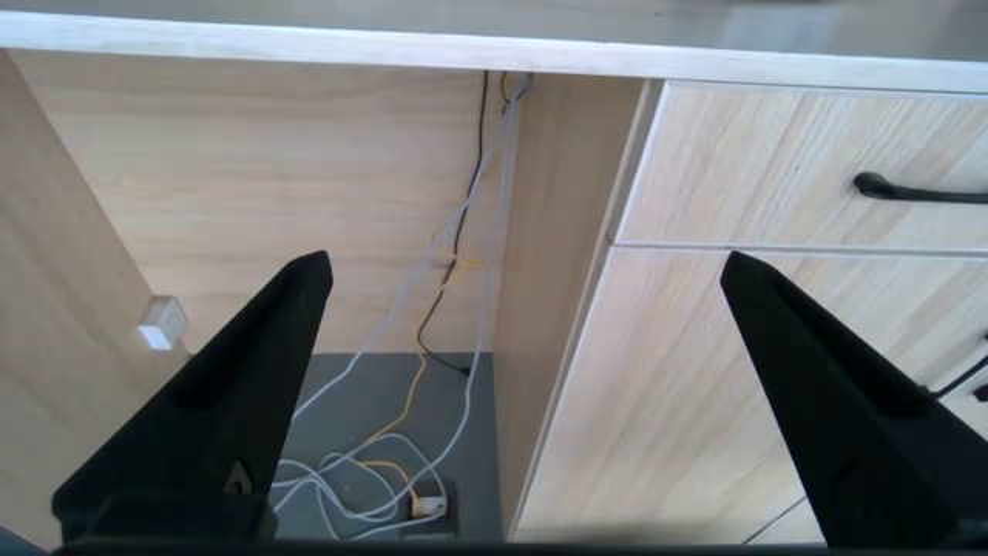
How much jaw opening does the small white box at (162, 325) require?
0.09m.

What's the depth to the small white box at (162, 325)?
1.09m.

